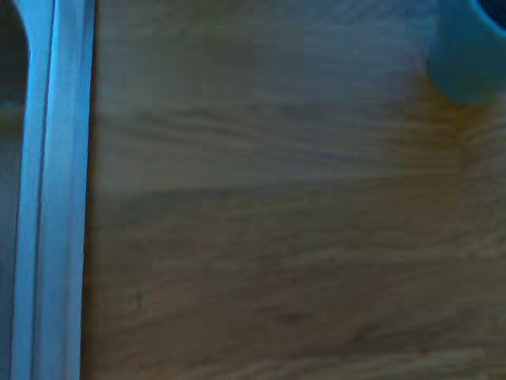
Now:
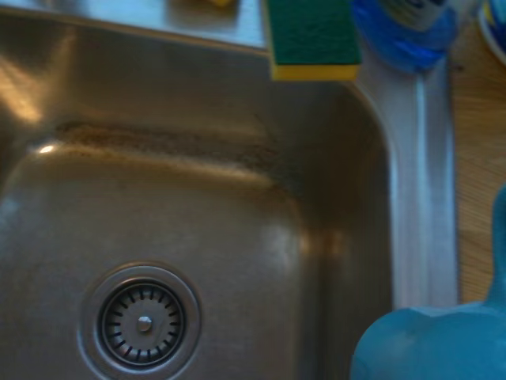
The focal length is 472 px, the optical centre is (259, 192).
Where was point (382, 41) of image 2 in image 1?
out of view
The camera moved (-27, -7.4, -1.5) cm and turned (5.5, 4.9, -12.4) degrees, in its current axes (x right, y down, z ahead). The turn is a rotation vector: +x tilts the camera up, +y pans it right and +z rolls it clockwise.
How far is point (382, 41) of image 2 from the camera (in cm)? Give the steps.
Match in image 1: out of view, so can't triangulate
Depth by eye ~ 36.2 cm
